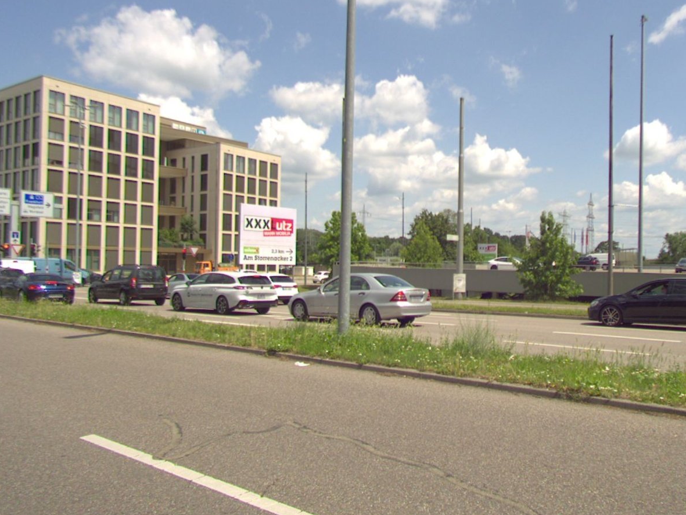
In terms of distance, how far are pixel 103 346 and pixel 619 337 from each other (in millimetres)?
10667

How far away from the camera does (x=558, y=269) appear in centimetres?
2564

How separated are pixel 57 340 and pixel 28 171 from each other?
83.8 metres

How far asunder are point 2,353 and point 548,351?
9263 millimetres

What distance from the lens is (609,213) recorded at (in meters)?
23.3

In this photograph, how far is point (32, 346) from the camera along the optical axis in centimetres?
1136

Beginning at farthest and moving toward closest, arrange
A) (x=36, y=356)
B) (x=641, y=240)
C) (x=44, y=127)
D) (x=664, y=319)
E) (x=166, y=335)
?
1. (x=44, y=127)
2. (x=641, y=240)
3. (x=664, y=319)
4. (x=166, y=335)
5. (x=36, y=356)

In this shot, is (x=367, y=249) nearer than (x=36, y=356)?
No

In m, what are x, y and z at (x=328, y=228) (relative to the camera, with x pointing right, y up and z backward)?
(-1.24, 2.80, -56.69)

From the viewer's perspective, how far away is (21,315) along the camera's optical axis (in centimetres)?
1666

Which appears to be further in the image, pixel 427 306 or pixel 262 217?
pixel 262 217

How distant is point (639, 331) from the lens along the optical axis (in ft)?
47.4

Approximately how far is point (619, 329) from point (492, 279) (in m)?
18.3

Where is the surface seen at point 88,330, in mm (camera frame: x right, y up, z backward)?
(-5476, -1536, -13482)

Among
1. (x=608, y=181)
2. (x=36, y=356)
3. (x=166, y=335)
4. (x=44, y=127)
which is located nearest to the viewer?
(x=36, y=356)

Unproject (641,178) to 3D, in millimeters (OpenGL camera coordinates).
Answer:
(15144, 3882, -27737)

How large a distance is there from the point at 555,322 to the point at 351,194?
34.9ft

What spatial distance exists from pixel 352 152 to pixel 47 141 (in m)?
86.3

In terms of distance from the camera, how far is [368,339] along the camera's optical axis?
913 cm

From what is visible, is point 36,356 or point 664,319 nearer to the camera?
point 36,356

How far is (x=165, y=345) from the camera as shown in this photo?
10737 mm

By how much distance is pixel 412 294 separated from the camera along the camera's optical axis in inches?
591

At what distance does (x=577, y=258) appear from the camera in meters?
25.2
